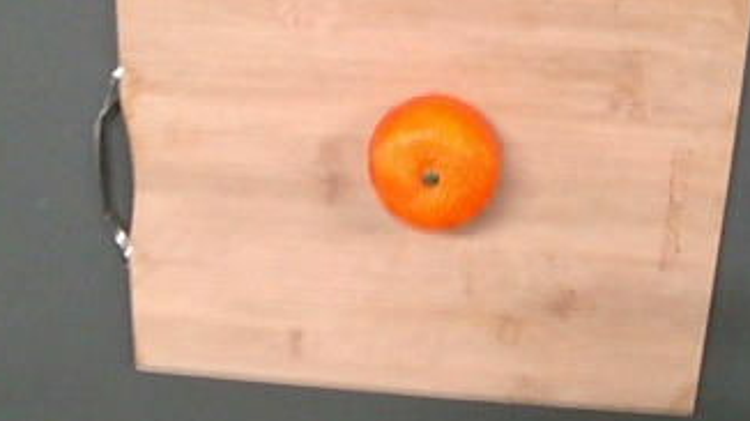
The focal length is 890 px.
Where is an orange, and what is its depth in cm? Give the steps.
Position in the image: (435, 148)
Opposite edges: (434, 95), (434, 228)
Span in the image = 228 - 95 = 133 px
Real span: about 6.7 cm
Distance = focal length * real span / span in the image = 890 * 6.7 / 133 = 44.8 cm
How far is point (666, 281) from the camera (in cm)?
49.4
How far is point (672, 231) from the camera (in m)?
0.485
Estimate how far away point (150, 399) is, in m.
0.546
